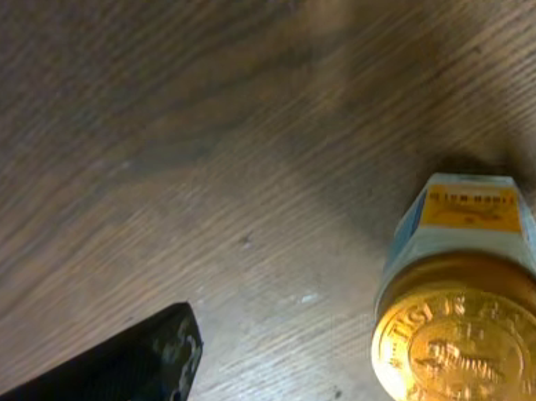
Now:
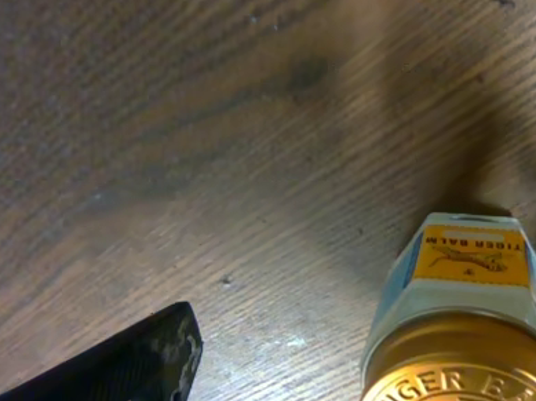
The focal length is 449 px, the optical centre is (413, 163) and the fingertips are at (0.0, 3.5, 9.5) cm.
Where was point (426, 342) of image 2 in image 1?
[431, 274]
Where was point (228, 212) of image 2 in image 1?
[247, 177]
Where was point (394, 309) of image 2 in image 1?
[402, 255]
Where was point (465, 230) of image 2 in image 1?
[464, 188]
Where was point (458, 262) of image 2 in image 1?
[458, 213]
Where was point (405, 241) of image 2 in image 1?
[410, 201]
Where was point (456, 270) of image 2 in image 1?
[457, 219]
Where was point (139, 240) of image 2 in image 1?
[165, 204]
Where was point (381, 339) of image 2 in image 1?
[391, 279]
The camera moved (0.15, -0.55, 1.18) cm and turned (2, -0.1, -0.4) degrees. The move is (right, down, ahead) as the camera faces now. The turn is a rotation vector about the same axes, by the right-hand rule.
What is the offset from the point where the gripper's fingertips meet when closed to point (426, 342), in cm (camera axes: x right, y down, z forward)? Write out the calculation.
In image 1: (431, 274)
Lens distortion: small
With the camera's turn undone = (431, 274) rotated by (-2, 0.1, 0.4) degrees = (431, 291)
Disparity in y = 291 - 342 = -51 px
Pixels from centre = 291 - 163 = 128 px
Depth = (focal length × move down - pixels from centre × move ahead) / disparity = (449 × (-0.55) - 128 × 1.18) / (-51) = (-246.95 - 151.04) / (-51) = -397.99 / (-51) = 7.8 cm
Right of the camera = (x - centre x) × depth / focal length = (426 - 413) × 7.8 / 449 = 0.2 cm
Down from the camera = (y - centre y) × depth / focal length = (342 - 163) × 7.8 / 449 = 3.1 cm
From the fingertips = (right, down, depth) - fingertips = (0.2, 3.1, 7.8) - (0.0, 3.5, 9.5) = (0.2, -0.4, -1.7) cm
Between the fingers? maybe
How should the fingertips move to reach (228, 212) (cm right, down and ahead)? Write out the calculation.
In image 1: (247, 177)
Lens distortion: small, but the shift is too small to rely on once the turn is undone
Estimated depth ≈ 13.0 cm
Right of the camera = (x - centre x) × depth / focal length = (228 - 413) × 13.0 / 449 = -5.4 cm
Down from the camera = (y - centre y) × depth / focal length = (212 - 163) × 13.0 / 449 = 1.4 cm
From the fingertips = (right, down, depth) - fingertips = (-5.4, 1.4, 13.0) - (0.0, 3.5, 9.5) = (-5.4, -2.1, 3.5) cm
Between the fingers? no
